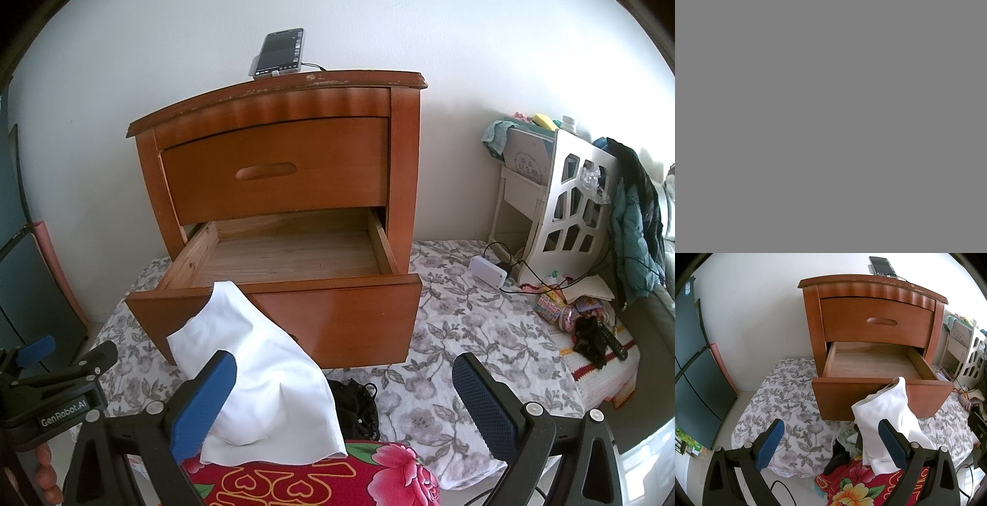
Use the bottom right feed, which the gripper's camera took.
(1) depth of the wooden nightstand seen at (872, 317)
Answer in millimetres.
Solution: 295 mm.
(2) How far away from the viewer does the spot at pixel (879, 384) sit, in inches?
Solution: 8.6 in.
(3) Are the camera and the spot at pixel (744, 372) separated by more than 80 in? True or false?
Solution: False.
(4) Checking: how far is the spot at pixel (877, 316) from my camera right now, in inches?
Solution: 11.4 in.
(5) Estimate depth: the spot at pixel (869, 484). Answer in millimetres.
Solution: 157 mm.
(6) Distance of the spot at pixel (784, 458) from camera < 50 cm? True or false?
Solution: True.
